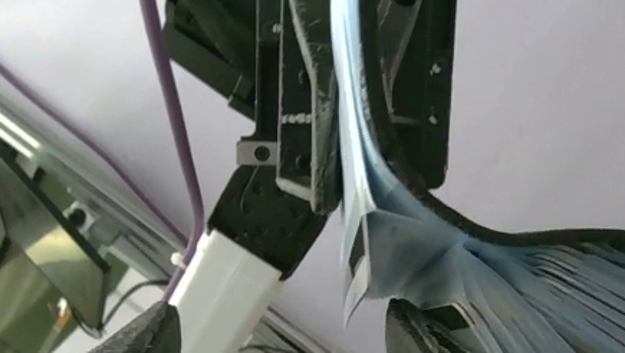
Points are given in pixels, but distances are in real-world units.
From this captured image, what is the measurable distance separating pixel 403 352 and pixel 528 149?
55.9 cm

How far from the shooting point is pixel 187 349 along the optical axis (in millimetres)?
393

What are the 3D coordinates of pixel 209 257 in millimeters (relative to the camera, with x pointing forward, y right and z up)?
(360, -61, -48)

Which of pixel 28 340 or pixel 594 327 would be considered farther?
pixel 28 340

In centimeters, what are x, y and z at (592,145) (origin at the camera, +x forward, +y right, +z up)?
(61.8, 27.5, 3.0)

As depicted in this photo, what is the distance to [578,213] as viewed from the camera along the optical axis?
64.7 centimetres

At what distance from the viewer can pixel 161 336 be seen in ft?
0.376

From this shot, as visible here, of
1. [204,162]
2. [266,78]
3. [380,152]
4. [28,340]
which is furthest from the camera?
[28,340]

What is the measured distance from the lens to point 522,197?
657 millimetres

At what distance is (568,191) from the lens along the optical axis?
0.641 metres

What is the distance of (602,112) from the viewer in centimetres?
60.5

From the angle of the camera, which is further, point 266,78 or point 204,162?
point 204,162

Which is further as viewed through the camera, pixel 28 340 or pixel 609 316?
pixel 28 340

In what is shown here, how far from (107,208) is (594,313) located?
0.730m

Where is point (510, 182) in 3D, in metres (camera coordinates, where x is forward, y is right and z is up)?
(0.654, 0.207, -0.008)

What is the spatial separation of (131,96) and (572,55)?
18.68 inches

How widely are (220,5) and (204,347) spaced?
8.38 inches

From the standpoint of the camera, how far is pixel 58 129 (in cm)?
77.4

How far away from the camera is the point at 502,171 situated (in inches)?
25.69

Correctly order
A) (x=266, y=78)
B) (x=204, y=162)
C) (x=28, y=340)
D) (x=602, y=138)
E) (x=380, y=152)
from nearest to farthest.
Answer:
(x=380, y=152) < (x=266, y=78) < (x=602, y=138) < (x=204, y=162) < (x=28, y=340)

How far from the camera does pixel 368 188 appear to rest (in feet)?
0.362

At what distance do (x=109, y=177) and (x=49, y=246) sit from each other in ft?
0.368
